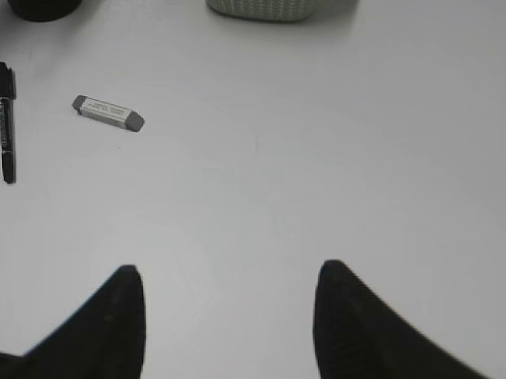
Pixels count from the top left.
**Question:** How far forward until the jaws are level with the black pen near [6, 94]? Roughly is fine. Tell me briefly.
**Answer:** Estimated 367 millimeters.

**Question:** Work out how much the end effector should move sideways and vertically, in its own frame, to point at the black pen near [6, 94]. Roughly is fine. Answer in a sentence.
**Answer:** Go 200 millimeters to the left and 32 millimeters down.

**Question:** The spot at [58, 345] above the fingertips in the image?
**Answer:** No.

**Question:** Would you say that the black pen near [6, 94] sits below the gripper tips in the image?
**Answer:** No.

